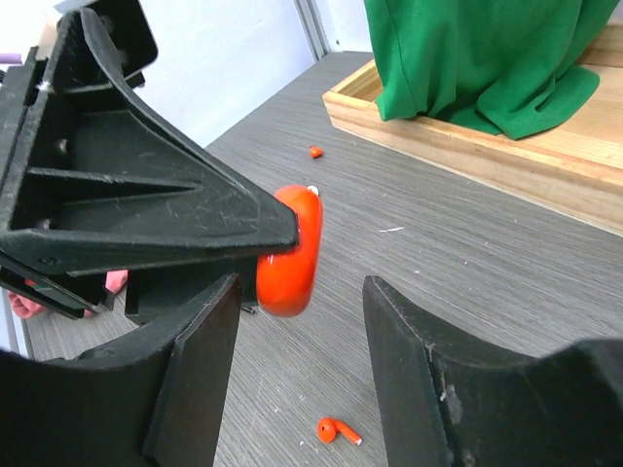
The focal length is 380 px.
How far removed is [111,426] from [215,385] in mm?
57

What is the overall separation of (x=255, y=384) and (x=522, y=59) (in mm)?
414

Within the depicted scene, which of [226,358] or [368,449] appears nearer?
[226,358]

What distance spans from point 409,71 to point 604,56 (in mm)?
262

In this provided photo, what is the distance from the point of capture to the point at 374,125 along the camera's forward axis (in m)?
0.475

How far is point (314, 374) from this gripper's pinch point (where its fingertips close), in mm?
190

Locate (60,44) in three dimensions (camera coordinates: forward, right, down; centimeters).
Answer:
(13.1, -8.5, -6.7)

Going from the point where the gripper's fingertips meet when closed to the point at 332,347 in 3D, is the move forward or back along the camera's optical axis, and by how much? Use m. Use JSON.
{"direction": "forward", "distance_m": 0.175}

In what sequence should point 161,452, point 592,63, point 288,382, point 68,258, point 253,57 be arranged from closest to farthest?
point 161,452
point 68,258
point 288,382
point 592,63
point 253,57

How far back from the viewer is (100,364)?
0.064 meters

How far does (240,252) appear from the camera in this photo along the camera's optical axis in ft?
0.391

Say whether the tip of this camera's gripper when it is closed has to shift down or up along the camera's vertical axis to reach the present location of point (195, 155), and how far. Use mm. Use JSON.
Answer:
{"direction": "up", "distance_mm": 45}

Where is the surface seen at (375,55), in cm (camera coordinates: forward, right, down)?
(35.4, 6.4, -17.0)

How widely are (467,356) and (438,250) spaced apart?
29.7 cm

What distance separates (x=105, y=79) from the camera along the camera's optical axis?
145mm

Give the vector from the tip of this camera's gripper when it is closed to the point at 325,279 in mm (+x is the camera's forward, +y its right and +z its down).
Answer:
(228, 21, 23)

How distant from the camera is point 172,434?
0.256 feet

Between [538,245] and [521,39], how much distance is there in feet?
0.678

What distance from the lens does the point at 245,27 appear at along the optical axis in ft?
2.325

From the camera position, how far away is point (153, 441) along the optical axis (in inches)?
2.71

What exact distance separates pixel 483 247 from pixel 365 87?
314mm

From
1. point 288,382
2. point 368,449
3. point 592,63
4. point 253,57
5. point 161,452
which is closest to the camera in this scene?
point 161,452

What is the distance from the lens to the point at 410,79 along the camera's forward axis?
0.354m

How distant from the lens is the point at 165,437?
7.4 cm

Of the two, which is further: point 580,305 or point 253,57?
point 253,57

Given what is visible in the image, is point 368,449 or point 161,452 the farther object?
point 368,449

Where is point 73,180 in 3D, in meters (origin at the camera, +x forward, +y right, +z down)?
(0.114, -0.070, -0.017)
